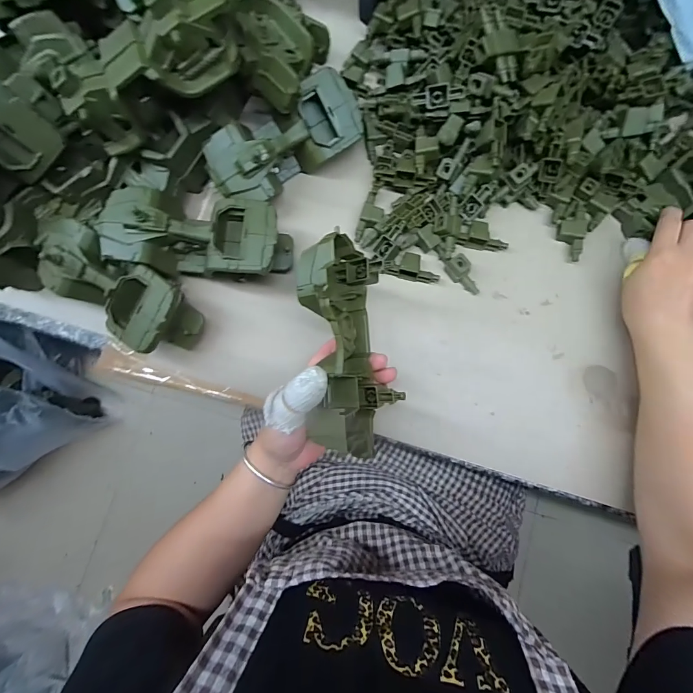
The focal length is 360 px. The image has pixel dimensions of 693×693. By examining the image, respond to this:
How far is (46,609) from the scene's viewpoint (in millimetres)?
1049

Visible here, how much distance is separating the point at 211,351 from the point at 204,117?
25.6cm

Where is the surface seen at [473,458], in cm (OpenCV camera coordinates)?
(13.2, 11.7, 37.8)

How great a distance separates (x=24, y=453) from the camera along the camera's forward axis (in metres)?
1.05

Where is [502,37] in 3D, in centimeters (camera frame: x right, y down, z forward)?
(15.8, -31.3, 36.8)

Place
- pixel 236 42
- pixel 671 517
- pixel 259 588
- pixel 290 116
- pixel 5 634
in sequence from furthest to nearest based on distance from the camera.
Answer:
pixel 5 634
pixel 290 116
pixel 236 42
pixel 671 517
pixel 259 588

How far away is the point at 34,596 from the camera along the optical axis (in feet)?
3.48

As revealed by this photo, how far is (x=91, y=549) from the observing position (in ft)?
3.66

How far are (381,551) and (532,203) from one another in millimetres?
413

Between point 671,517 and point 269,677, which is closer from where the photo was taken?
point 269,677

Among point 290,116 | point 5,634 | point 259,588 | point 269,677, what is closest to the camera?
point 269,677

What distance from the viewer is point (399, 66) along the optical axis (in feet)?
1.35

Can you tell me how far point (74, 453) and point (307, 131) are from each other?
1220mm

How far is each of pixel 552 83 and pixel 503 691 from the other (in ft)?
1.66

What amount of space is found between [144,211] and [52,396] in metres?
1.03

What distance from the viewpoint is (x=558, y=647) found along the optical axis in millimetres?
935

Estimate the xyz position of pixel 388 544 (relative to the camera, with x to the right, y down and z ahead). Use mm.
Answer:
(43, 205, 376)

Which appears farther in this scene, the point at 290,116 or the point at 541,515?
the point at 541,515

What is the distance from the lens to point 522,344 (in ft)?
1.29

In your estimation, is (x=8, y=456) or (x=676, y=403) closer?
(x=676, y=403)

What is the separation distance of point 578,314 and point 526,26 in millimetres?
307

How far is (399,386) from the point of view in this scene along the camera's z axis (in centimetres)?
39.7

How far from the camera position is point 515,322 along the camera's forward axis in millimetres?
398
